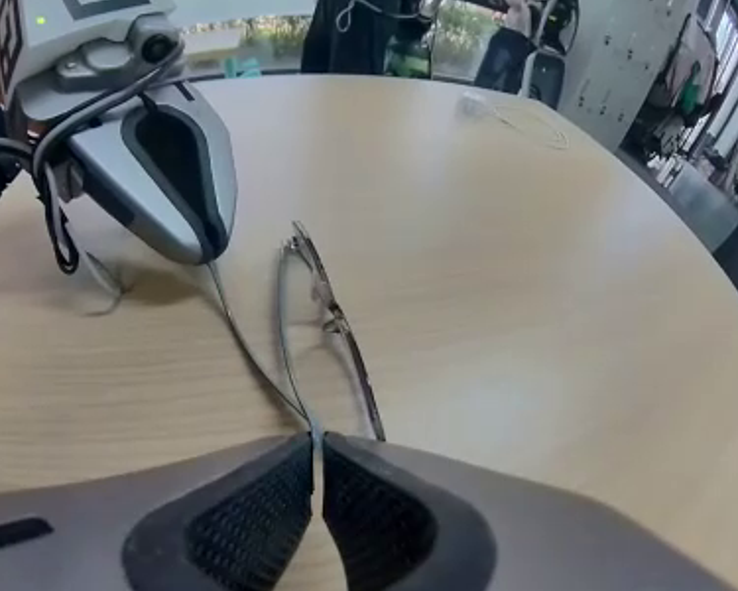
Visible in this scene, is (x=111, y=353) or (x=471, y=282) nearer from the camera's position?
(x=111, y=353)

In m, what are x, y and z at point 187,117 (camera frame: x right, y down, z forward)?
(-0.108, -0.111, 0.145)

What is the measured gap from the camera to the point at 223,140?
0.532 feet

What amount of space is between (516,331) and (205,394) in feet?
0.648

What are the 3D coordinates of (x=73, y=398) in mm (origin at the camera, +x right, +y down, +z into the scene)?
(-165, 62, 116)

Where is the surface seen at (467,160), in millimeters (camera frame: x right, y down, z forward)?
(116, -153, 324)

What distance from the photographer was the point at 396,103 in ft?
1.306

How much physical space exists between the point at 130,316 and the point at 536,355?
0.265m

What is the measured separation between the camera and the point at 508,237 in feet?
0.837

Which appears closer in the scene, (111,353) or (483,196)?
(111,353)

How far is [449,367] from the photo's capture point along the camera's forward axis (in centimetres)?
17.5

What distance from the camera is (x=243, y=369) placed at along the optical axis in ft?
0.500

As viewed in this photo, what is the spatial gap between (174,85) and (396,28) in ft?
3.566

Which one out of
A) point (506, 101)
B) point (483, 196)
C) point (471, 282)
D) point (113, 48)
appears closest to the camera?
point (113, 48)

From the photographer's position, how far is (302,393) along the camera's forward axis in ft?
0.501

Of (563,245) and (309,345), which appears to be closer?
(309,345)

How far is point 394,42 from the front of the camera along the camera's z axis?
0.900 meters

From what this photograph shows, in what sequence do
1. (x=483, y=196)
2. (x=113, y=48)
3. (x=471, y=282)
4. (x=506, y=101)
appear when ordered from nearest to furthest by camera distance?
1. (x=113, y=48)
2. (x=471, y=282)
3. (x=483, y=196)
4. (x=506, y=101)

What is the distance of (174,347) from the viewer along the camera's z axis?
14.9cm

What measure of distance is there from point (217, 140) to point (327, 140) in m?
0.169

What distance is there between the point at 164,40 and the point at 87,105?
6.0cm

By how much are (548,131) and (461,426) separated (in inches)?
21.00

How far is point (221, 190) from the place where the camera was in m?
0.154
